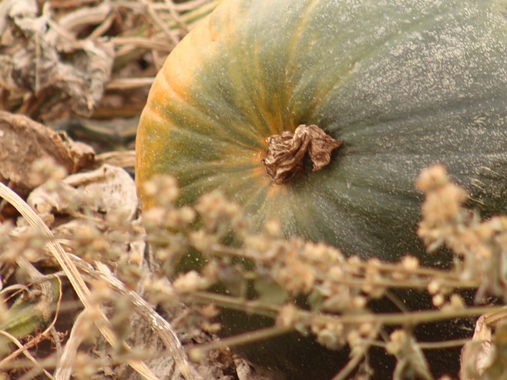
Report the depth value at the dried pumpkin stem. Answer: about 0.719 m
How much distance separates the camera from the pumpkin at pixel (389, 112)? Answer: about 0.716 m
How far is it from the spot at pixel (461, 74) over to the pumpkin at pixel (389, 112)? Answer: about 0.039 m
Tell me the distance from the viewpoint to the spot at pixel (193, 143). Answer: about 0.751 m
What distance is there between the dried pumpkin stem at pixel (297, 153) and the spot at pixel (193, 143)? Answer: about 0.062 m
Estimate how far from the lens the spot at pixel (233, 174) is. Answer: about 0.745 m
How far do you reckon the spot at pixel (233, 174) is from the spot at pixel (331, 111)? Answer: about 0.062 m
